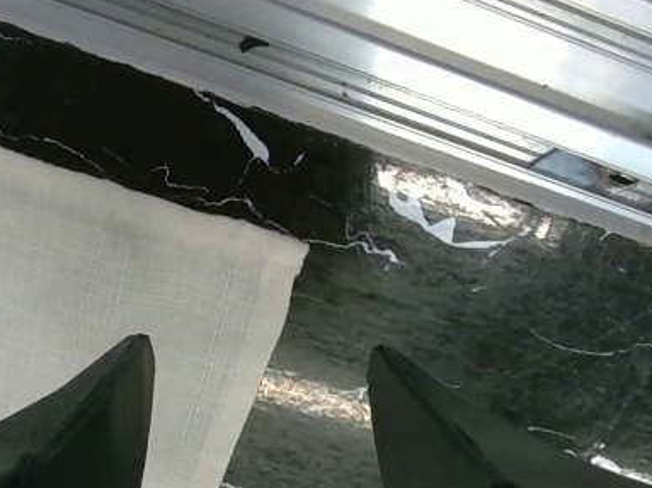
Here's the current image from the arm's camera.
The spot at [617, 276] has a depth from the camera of 19 cm.
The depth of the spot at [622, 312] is 19 cm.
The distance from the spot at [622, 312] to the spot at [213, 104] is 13 cm.
